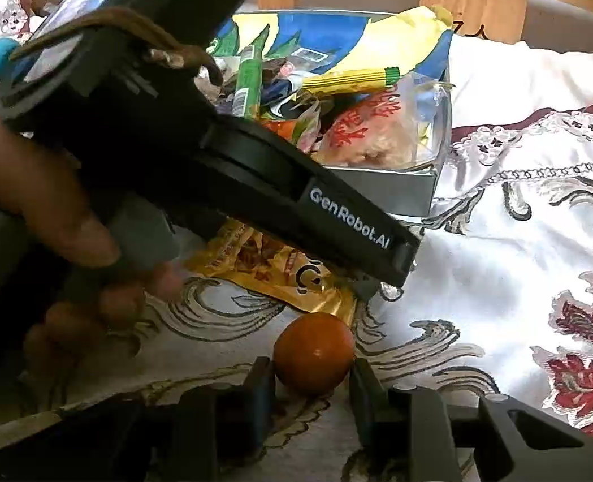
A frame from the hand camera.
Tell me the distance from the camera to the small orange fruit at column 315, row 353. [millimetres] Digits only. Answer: 129
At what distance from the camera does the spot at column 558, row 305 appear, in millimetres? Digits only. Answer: 167
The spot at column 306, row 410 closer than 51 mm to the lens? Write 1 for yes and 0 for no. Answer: 0
